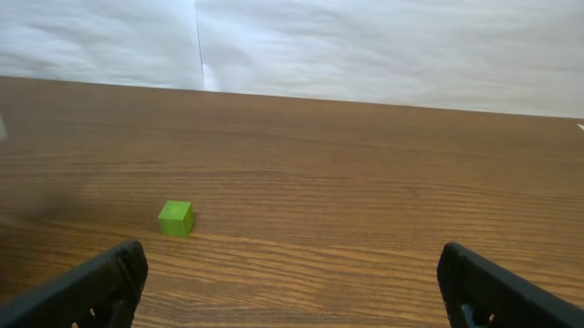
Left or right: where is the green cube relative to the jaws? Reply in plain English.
Left, as far as I can tell.
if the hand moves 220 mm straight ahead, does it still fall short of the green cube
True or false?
False
